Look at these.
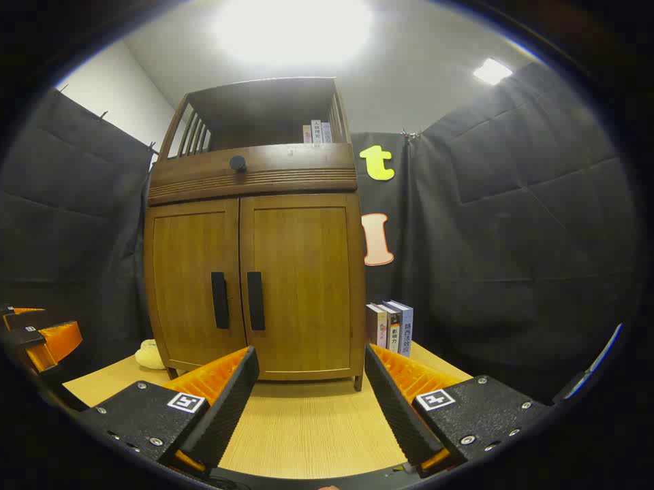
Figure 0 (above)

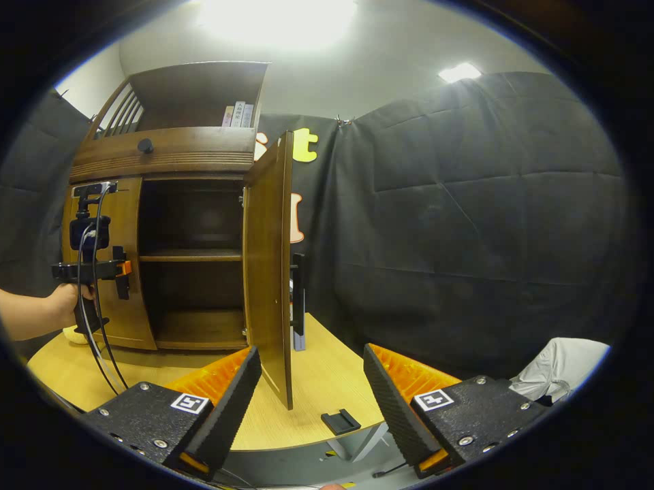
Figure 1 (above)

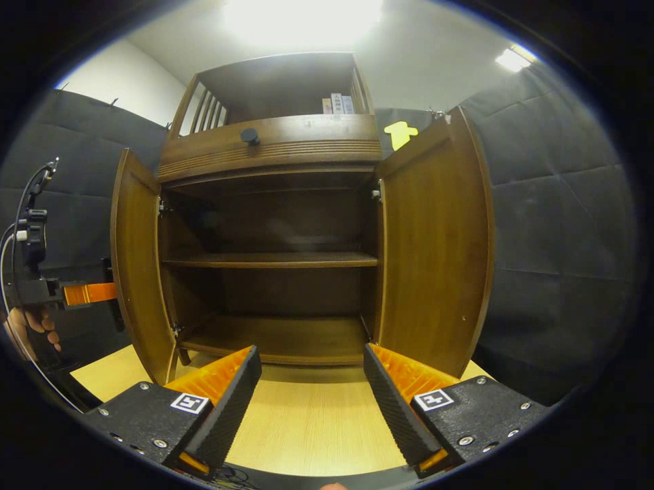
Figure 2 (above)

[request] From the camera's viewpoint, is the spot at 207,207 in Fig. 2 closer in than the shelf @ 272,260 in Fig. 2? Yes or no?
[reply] No
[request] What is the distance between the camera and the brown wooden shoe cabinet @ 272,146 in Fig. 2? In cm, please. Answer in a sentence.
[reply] The brown wooden shoe cabinet @ 272,146 in Fig. 2 sits about 41.8 cm away.
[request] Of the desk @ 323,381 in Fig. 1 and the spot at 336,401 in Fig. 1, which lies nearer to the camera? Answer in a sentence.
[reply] The spot at 336,401 in Fig. 1 is the nearer one.
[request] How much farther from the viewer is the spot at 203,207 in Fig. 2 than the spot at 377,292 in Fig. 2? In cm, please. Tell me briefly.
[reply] Around 18.1 cm, I think.
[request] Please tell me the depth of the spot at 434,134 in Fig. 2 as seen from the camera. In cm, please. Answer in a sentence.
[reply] It's about 21.5 cm away.
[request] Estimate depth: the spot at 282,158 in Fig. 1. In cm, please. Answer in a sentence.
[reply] Its depth is about 25.3 cm.
